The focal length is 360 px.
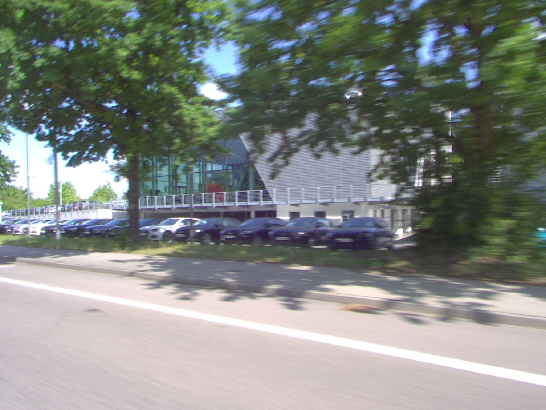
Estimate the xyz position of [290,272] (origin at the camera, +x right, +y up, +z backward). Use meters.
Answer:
(0.42, -1.57, -8.60)

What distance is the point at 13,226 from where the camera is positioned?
1046 inches

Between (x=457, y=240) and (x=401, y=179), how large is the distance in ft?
14.6

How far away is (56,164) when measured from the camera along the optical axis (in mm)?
15663

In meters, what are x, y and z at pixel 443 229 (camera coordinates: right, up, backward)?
(4.27, -0.60, -9.00)

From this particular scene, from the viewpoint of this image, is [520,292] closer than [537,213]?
Yes

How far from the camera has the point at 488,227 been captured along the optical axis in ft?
26.5

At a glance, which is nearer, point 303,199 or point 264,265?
point 264,265

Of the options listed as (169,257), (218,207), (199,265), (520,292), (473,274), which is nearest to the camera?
(520,292)

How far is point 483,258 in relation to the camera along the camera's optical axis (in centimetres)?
806

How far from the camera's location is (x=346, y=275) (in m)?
8.14

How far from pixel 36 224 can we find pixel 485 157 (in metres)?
27.7

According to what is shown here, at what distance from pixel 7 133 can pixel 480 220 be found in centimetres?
3012

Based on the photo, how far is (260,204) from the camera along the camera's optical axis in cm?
3184

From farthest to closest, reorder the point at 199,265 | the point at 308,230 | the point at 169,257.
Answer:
the point at 308,230 > the point at 169,257 > the point at 199,265

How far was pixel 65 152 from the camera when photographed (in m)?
15.0

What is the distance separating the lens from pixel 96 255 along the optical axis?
1268 centimetres

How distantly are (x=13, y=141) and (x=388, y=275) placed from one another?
29.0 meters

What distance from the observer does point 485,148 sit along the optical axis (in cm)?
894

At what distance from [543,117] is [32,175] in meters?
27.7

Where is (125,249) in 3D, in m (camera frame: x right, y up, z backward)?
(-5.88, -1.69, -14.08)

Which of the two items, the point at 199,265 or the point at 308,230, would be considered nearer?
the point at 199,265

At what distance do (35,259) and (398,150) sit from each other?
13117 mm
